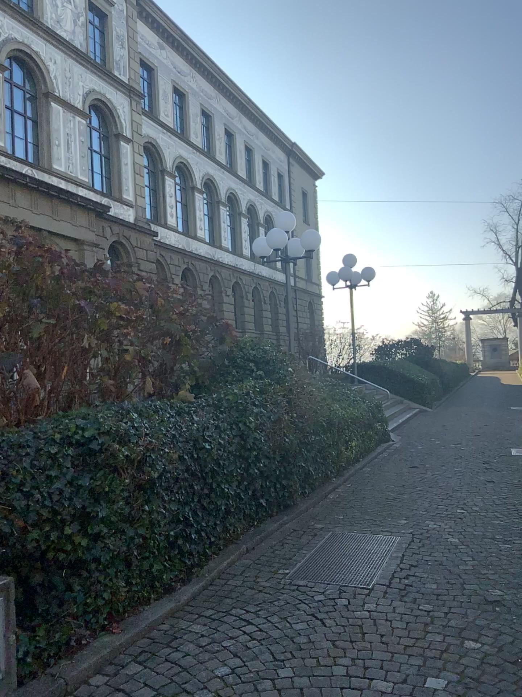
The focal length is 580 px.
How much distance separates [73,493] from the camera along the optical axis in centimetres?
349

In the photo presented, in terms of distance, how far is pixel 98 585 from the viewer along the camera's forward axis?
353 cm

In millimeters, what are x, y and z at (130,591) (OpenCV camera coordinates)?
(-830, 1601, 3723)

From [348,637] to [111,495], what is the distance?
5.51ft

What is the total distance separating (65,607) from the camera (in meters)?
3.36

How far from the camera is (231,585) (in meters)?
4.25

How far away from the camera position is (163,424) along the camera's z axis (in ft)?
14.6

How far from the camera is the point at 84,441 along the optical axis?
376cm

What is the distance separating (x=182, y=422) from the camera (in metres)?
4.78

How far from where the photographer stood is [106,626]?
11.5ft

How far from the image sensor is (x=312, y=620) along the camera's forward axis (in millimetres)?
3666

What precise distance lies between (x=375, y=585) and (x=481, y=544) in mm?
1282

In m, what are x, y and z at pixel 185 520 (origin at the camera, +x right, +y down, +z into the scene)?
(-0.59, 1.42, 4.60)

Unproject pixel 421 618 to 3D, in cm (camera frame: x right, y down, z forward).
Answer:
(102, 175, 366)
